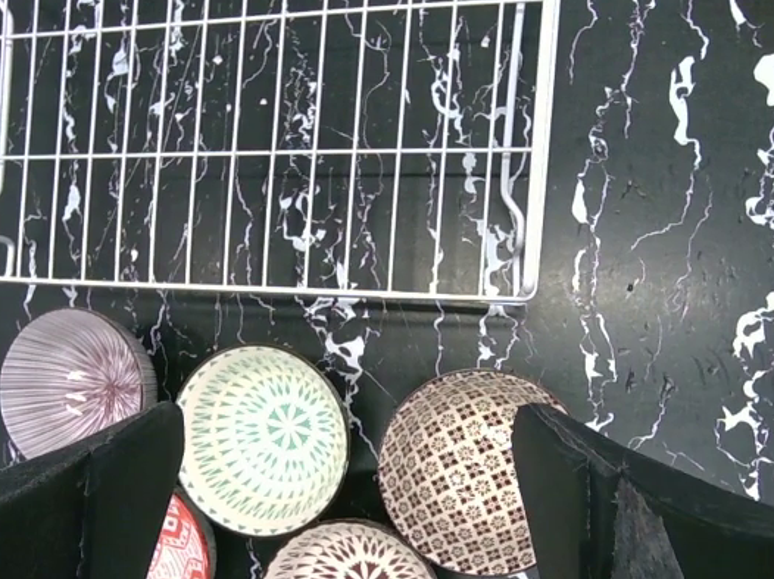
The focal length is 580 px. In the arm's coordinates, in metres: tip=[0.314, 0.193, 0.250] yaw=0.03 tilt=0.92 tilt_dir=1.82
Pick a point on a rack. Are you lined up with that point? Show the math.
Rack: pixel (297, 144)
Spot straight below the gripper: (443, 383)
Error right in the picture ≈ -0.107 m
Error up in the picture ≈ 0.161 m
Picture right, in the arm's axes = (cos(yaw), sin(yaw)) = (cos(0.03), sin(0.03)) = (1.000, 0.030)
Picture up, in the arm's axes = (-sin(yaw), cos(yaw)) = (-0.030, 1.000)
Move = error right × picture right + error up × picture up = -0.107 × (1.000, 0.030) + 0.161 × (-0.030, 1.000) = (-0.112, 0.158) m
New position = tip + move = (0.314, 0.193) + (-0.112, 0.158) = (0.202, 0.351) m
Length of the move = √((-0.112)² + 0.158²) = 0.194 m
Lined up (within 0.02 m)? 0.194 ≥ 0.02, so no
